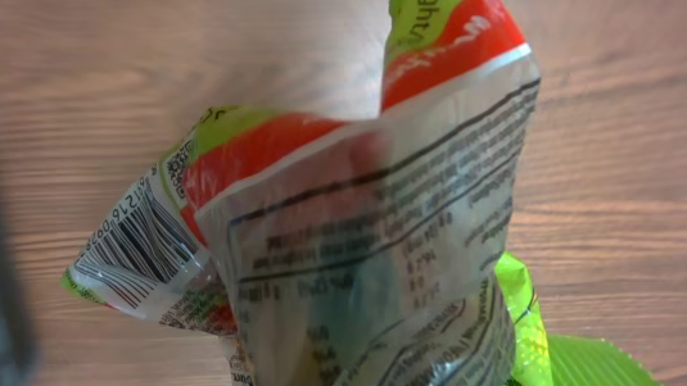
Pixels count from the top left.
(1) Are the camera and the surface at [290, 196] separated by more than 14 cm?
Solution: No.
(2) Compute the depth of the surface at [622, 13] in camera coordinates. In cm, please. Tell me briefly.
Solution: It's about 31.8 cm away.
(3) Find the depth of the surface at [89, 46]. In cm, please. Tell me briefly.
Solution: The camera is 30.6 cm from the surface at [89, 46].
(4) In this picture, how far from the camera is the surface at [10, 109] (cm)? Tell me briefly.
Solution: That's 31.3 cm.
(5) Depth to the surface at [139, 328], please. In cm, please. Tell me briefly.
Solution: I'd say 35.4 cm.
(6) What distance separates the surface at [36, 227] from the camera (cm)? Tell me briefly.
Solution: 33.2 cm or so.
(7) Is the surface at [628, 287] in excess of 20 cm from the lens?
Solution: Yes.
